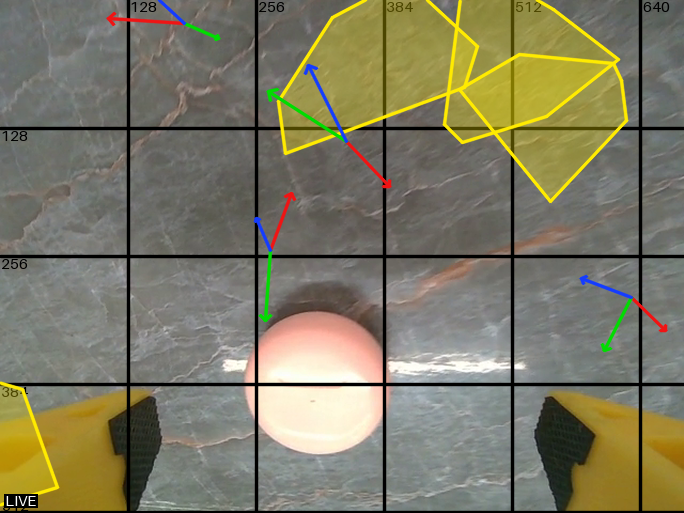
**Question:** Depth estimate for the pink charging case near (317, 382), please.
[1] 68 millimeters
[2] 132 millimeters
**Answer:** [2] 132 millimeters

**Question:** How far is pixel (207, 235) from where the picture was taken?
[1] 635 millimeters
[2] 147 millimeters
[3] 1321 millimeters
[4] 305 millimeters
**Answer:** [2] 147 millimeters

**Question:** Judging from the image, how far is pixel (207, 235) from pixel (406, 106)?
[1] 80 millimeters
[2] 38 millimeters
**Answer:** [1] 80 millimeters

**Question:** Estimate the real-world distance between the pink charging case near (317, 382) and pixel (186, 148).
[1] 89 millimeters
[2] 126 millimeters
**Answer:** [1] 89 millimeters

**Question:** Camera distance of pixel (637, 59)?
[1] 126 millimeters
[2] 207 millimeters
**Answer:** [1] 126 millimeters

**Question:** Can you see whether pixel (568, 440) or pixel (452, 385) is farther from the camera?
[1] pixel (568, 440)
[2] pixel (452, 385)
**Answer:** [2] pixel (452, 385)

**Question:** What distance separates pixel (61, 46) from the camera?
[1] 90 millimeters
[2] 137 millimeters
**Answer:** [2] 137 millimeters

